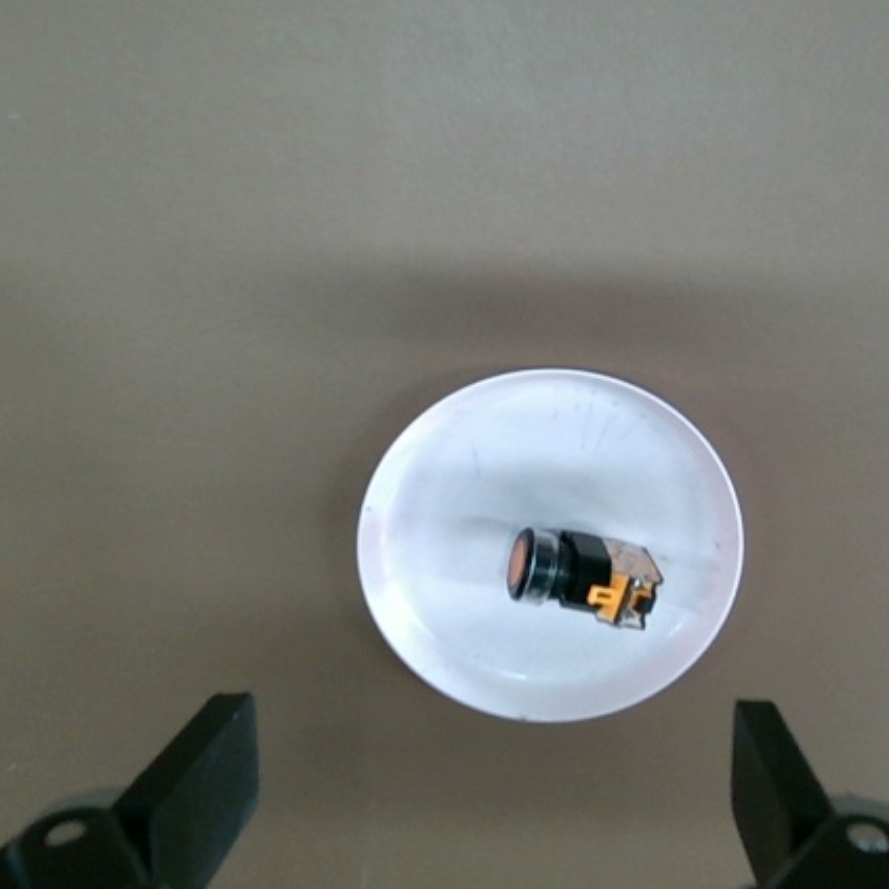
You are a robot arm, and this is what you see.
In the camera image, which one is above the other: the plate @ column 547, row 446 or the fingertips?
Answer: the plate @ column 547, row 446
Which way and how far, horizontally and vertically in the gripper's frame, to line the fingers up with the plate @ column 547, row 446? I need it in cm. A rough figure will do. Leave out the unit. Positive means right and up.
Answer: (1, 2)
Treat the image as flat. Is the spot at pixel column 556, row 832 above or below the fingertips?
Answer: below
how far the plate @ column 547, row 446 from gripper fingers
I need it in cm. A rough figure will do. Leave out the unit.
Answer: 23
